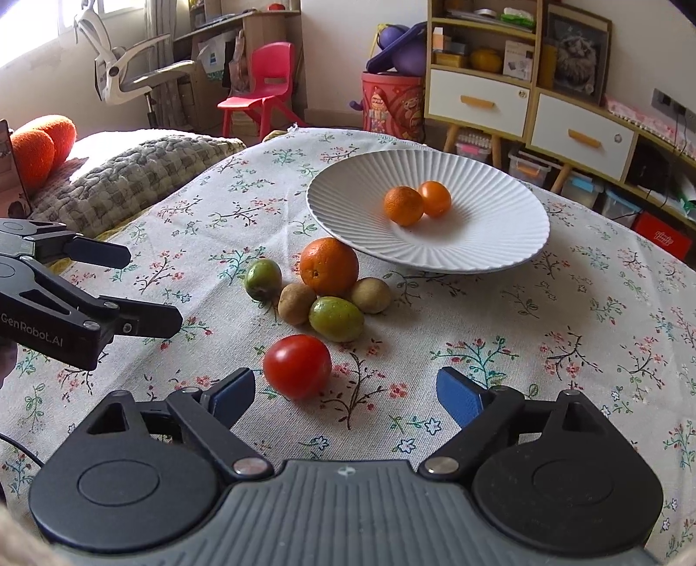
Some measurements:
Input: How far does the camera sit from the white ribbed plate seen at (349, 197)?
Output: It's roughly 28.7 centimeters from the lens.
Input: closer one? the spot at pixel (496, 476) / the red tomato seen at (299, 366)
Output: The spot at pixel (496, 476) is closer.
Input: Camera-to-spot at pixel (229, 225) range?
Output: I'd say 30.0 centimeters.
Input: Tell me how far into the scene the spot at pixel (120, 256) sits, measured from the camera.
Output: 20.4 centimeters, roughly.
Input: Report the depth value at the spot at pixel (449, 89).
Output: Close to 92.4 centimeters.
